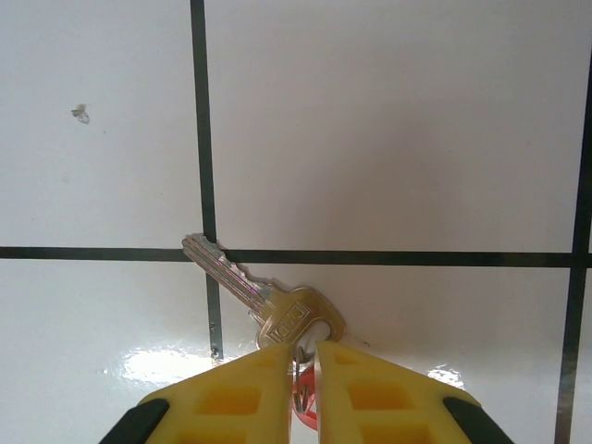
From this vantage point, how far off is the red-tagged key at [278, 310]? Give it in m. 0.107 meters.
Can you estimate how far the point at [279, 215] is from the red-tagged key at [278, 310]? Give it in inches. 1.1 inches.
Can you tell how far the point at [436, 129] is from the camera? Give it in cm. 9.4 centimeters.
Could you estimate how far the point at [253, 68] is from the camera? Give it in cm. 9.9 centimeters.
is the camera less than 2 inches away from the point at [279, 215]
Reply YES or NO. NO.
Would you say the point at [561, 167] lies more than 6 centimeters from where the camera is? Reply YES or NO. YES.
